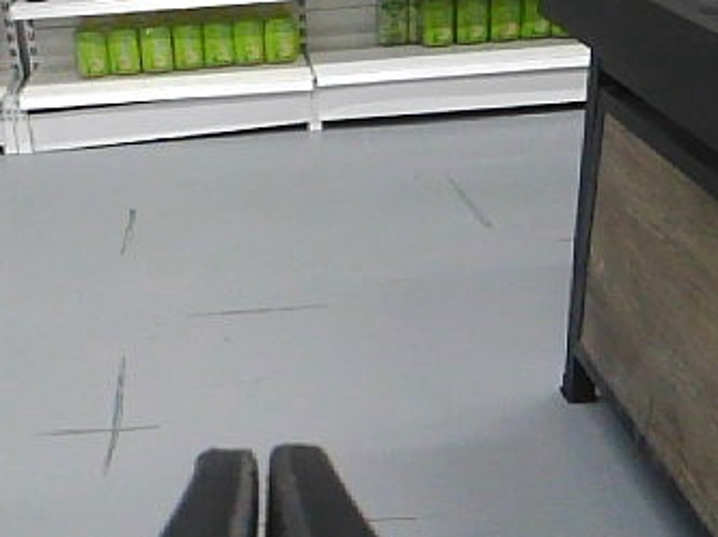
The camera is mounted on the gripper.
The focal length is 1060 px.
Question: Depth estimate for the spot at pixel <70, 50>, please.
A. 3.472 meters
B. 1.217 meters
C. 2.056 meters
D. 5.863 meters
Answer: A

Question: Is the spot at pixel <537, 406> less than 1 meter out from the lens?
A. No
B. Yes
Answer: A

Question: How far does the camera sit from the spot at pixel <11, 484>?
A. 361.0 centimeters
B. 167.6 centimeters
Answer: B

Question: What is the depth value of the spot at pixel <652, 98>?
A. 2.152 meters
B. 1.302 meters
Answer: B

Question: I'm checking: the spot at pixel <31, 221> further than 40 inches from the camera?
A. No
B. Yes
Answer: B

